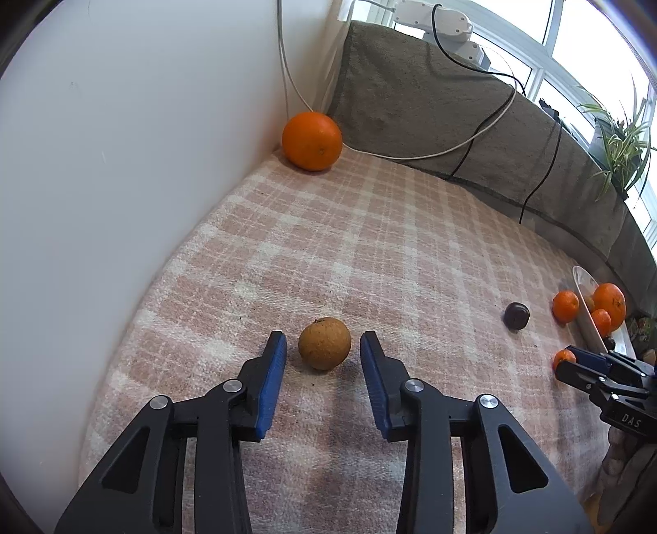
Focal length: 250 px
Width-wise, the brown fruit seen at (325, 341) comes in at 2.5 cm.
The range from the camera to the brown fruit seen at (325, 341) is 10.8 cm.
